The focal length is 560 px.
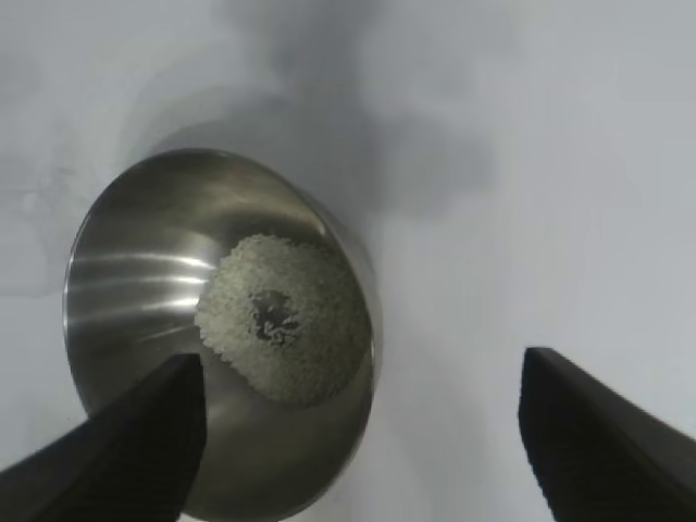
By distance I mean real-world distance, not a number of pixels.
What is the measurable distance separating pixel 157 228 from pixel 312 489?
17.5cm

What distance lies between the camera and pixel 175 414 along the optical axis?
4.09 inches

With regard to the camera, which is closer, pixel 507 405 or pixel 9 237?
pixel 507 405

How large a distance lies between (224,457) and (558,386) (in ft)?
0.89

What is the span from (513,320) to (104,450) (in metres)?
0.27

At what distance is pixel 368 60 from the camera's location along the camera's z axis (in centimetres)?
34.2

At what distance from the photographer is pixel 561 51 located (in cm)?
30.4

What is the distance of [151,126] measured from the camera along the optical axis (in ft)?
1.31

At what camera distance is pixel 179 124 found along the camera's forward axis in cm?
39.1

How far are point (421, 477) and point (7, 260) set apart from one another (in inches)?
14.23

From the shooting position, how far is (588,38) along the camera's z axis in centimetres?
29.9

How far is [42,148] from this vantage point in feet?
1.43

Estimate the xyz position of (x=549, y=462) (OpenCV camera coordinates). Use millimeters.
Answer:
(37, 41, 106)

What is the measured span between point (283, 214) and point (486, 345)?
0.484ft

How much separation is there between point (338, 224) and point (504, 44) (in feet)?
0.45

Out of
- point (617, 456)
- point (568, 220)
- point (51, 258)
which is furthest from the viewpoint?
point (51, 258)

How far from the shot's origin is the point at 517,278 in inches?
12.38

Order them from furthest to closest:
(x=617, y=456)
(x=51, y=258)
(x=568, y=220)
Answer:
(x=51, y=258) > (x=568, y=220) > (x=617, y=456)

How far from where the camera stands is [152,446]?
9.5 centimetres

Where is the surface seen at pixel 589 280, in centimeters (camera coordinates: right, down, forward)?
(12.8, 1.7, 30.2)

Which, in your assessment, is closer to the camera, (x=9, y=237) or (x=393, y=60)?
(x=393, y=60)

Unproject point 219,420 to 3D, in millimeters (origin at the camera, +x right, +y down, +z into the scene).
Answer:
(-83, 108, 351)

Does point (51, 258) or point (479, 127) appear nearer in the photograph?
point (479, 127)
